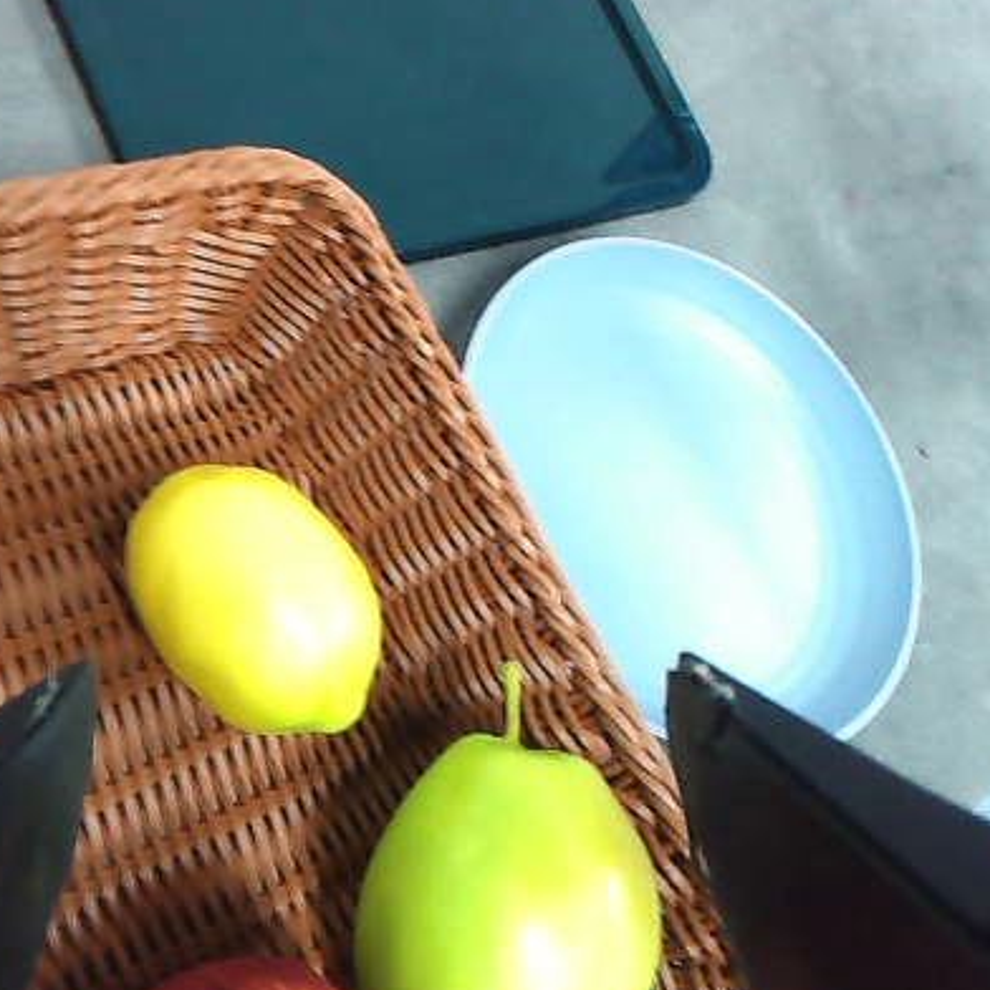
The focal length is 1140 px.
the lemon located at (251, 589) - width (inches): 2.1
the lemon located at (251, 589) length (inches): 3.0
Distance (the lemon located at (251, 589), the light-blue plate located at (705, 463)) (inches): 9.3
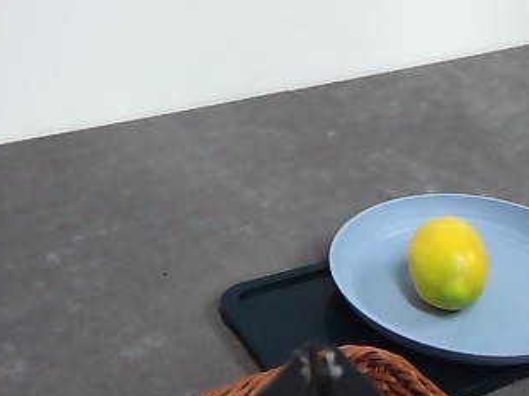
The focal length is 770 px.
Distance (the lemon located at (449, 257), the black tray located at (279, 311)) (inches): 4.9
